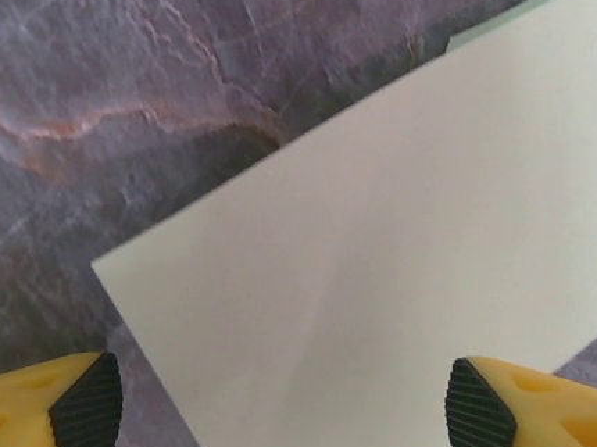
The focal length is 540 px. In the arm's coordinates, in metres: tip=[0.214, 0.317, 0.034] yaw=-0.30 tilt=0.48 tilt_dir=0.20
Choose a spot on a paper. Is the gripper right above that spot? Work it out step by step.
Paper: pixel (492, 207)
Going straight down, the gripper lands at: (254, 339)
Offset right in the image ≈ 0.059 m
Offset up in the image ≈ 0.019 m
Image right, in the arm's axes = (cos(yaw), sin(yaw)) = (cos(-0.30), sin(-0.30)) = (0.955, -0.296)
Image up, in the arm's axes = (-sin(yaw), cos(yaw)) = (0.296, 0.955)
Move = offset right × image right + offset up × image up = 0.059 × (0.955, -0.296) + 0.019 × (0.296, 0.955) = (0.062, 0.001) m
New position = tip + move = (0.214, 0.317) + (0.062, 0.001) = (0.276, 0.318) m
Length of the move = √(0.062² + 0.001²) = 0.062 m
Lined up (within 0.02 m)? 0.062 ≥ 0.02, so no
